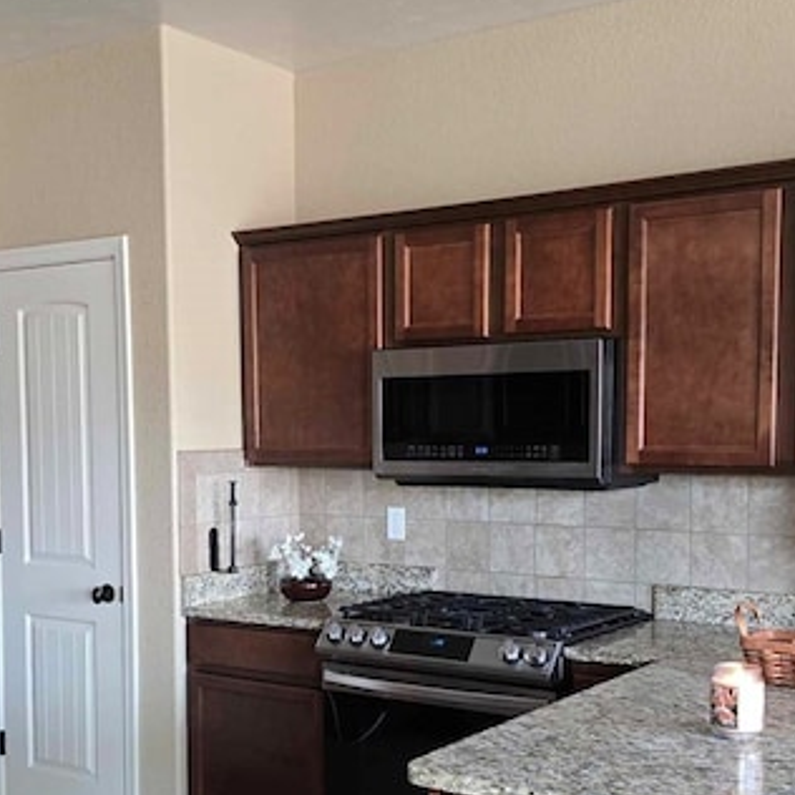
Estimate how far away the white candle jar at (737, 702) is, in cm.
233.0
